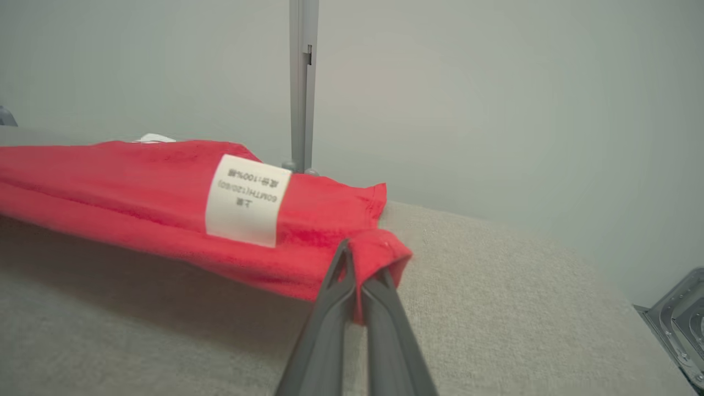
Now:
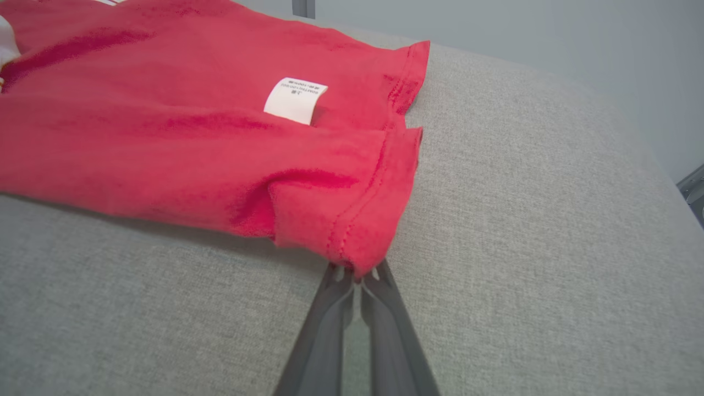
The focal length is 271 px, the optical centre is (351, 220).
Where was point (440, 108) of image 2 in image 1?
[441, 310]
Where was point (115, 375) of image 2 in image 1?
out of view
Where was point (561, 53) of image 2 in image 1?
[530, 194]
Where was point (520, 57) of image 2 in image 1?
[493, 197]
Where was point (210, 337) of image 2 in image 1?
out of view
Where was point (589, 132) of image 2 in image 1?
[583, 320]
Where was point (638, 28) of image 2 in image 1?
[594, 175]
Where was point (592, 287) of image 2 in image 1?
out of view
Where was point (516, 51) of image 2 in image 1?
[490, 193]
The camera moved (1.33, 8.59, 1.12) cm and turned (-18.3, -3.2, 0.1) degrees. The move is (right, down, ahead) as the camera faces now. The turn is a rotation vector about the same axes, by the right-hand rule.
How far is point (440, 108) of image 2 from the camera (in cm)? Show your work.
Match in image 1: (441, 310)
Lens distortion: small
Without the rotation = (441, 310) rotated by (18.3, 3.2, -0.1) degrees = (453, 221)
Shift in y = 221 − 108 = 113 px
Pixels from centre = 221 − 220 = 1 px
Depth = (focal length × move down − pixels from centre × move ahead) ÷ shift = (271 × 8.59 − 1 × 1.12) ÷ 113 = (2327.89 − 1.12) ÷ 113 = 2326.77 ÷ 113 = 20.6 cm
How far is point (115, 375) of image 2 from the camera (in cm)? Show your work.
Match in image 1: out of view, so can't triangulate
Depth ≈ 9.5 cm
